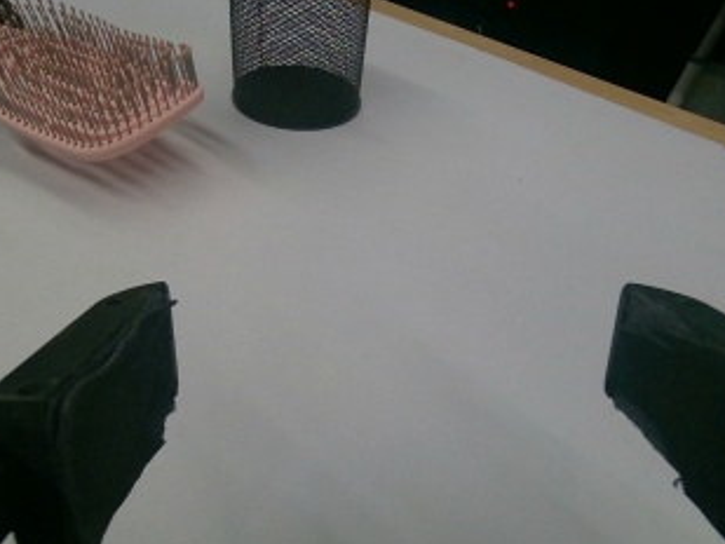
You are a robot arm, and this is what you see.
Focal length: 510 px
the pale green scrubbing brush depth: can't see any pale green scrubbing brush
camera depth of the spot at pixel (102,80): 0.230 meters
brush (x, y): (87,87)
